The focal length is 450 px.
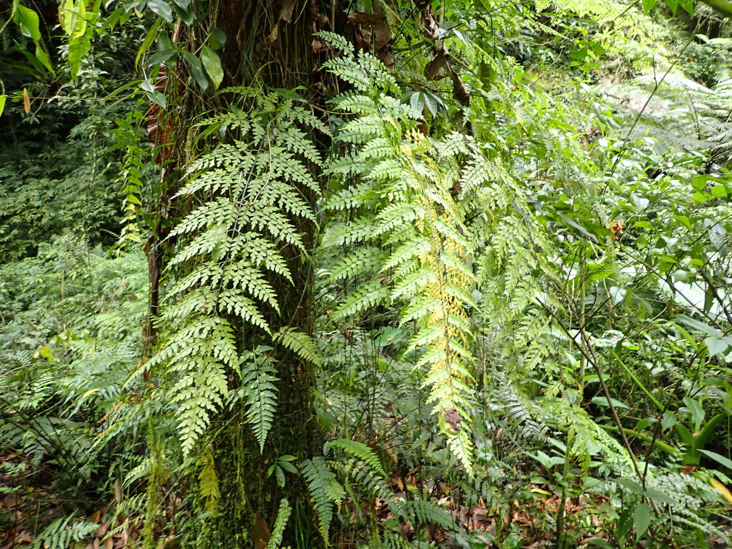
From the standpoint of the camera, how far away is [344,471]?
53.1 inches

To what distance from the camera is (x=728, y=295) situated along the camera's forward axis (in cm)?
221

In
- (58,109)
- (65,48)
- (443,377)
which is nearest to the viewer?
(443,377)

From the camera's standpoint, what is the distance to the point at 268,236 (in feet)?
3.99

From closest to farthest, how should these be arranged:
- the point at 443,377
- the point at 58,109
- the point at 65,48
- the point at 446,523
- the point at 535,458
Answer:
the point at 443,377 → the point at 446,523 → the point at 535,458 → the point at 65,48 → the point at 58,109

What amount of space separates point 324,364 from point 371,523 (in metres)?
0.55

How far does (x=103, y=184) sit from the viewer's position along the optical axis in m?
5.93

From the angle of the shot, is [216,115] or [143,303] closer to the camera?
[216,115]

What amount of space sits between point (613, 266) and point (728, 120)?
102 inches

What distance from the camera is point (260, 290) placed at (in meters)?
1.03

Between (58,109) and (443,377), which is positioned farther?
(58,109)

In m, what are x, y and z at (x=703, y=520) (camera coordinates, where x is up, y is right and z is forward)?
(-0.89, 1.23, 1.65)

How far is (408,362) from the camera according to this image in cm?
217

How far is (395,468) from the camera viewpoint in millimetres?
2047

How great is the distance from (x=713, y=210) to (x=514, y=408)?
1311mm

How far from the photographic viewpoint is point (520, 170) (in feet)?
7.30

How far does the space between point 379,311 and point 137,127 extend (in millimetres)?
1407

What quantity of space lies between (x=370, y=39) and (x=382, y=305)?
1.21m

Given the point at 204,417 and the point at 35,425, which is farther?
the point at 35,425

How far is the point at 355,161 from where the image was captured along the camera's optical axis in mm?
1083

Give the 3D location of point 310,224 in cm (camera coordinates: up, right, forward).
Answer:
(14, -16, 131)

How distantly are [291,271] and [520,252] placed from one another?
2.04 feet

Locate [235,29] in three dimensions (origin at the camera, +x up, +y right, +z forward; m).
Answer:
(0.63, -0.34, 1.17)
